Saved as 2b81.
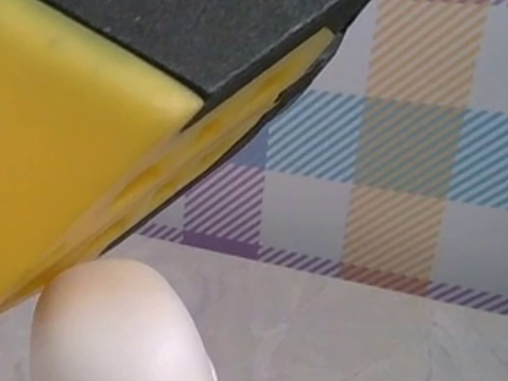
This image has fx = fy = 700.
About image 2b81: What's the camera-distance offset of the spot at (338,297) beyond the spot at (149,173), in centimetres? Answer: 57.6 cm
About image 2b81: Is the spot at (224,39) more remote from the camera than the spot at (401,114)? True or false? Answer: false
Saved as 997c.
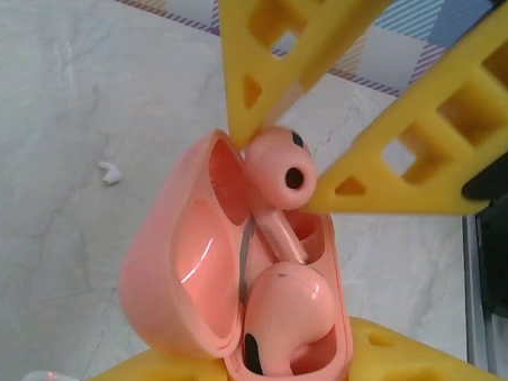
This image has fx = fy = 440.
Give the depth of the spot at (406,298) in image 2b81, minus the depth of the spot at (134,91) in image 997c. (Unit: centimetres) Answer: 11.1 cm
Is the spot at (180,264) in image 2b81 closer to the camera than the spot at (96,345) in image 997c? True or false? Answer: false
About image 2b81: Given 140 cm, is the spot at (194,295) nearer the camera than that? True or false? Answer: true
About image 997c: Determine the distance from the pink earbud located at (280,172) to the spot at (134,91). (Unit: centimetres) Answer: 50.4 cm
